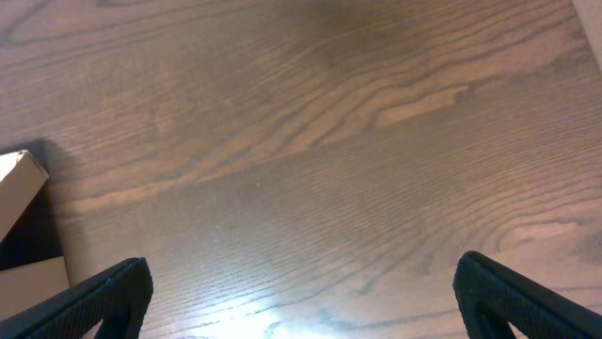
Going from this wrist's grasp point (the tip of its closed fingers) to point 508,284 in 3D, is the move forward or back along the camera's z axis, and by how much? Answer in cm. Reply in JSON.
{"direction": "back", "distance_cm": 2.3}

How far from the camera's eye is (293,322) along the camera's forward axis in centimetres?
34.9

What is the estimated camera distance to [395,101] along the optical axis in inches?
14.31

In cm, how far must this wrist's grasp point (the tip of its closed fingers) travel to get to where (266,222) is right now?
26.7

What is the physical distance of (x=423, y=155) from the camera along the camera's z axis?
35.8cm

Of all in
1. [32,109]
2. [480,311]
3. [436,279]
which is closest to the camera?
[480,311]

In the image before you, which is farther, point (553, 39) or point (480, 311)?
point (553, 39)

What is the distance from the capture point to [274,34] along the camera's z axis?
0.373 meters

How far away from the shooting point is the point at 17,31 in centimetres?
38.1

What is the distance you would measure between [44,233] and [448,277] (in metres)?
0.480

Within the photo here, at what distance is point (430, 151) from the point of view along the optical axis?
35.8 centimetres

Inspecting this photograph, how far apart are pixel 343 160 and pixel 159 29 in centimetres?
28.0

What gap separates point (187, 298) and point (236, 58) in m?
0.290

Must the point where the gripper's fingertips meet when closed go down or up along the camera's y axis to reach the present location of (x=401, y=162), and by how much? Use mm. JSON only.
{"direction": "up", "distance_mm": 41}

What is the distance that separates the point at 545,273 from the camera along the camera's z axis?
1.134ft

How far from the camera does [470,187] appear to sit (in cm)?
35.4

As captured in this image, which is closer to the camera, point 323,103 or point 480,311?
point 480,311

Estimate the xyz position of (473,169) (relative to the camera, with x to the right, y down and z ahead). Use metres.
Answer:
(0.206, 0.002, 0.356)

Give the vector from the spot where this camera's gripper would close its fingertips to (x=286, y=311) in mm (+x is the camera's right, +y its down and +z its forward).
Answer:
(-13, 130, 255)

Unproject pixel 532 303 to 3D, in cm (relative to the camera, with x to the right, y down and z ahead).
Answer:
(5.0, 2.9, 6.4)

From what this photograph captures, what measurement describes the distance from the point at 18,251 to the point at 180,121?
0.813ft

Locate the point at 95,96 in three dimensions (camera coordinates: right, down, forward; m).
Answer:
(-0.250, -0.088, 0.373)

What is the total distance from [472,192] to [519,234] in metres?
0.071

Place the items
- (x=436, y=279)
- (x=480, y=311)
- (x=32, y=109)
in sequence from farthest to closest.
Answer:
1. (x=32, y=109)
2. (x=436, y=279)
3. (x=480, y=311)

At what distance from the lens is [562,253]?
347 millimetres

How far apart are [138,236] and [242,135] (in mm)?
172
